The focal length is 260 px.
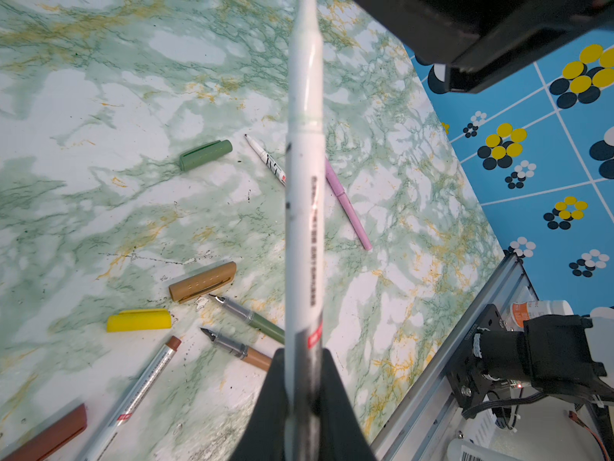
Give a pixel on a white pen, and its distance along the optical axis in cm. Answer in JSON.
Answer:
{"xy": [305, 179], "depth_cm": 6.6}

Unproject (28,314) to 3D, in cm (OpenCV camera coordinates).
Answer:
(-18.3, 5.1, 17.0)

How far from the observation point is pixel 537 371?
1.135 feet

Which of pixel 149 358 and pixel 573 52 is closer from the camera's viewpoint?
pixel 149 358

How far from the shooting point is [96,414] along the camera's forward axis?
0.178 metres

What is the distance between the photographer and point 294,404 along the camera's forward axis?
73mm

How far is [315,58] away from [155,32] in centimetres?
30.5

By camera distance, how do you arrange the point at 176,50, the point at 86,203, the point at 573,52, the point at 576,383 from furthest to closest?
the point at 573,52 → the point at 576,383 → the point at 176,50 → the point at 86,203

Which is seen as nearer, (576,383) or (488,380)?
(576,383)

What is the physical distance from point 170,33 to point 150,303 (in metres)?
0.272

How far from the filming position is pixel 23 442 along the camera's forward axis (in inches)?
6.24

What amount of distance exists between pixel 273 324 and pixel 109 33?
0.312m

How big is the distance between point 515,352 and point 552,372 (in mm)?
44

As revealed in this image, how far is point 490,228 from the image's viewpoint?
1.972 feet

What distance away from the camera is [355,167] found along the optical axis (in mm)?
394

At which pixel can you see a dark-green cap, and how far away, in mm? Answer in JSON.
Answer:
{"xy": [205, 155], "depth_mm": 253}

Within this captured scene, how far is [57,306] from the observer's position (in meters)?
0.178

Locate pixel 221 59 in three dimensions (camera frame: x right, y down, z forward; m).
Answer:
(-0.106, -0.199, 0.306)

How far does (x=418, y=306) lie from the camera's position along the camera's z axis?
1.270 ft
